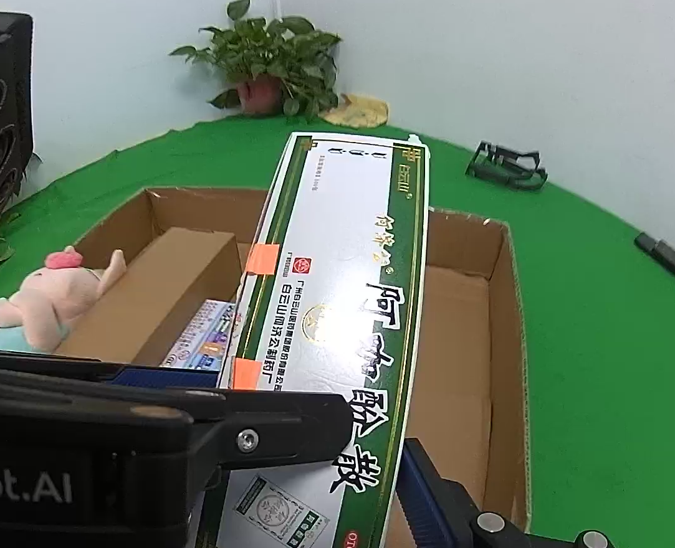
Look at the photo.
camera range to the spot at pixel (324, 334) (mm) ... 133
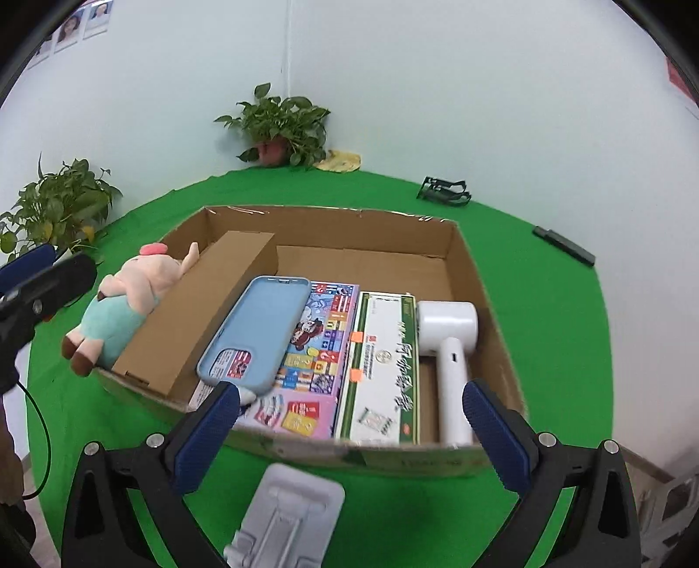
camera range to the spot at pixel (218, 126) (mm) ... 897
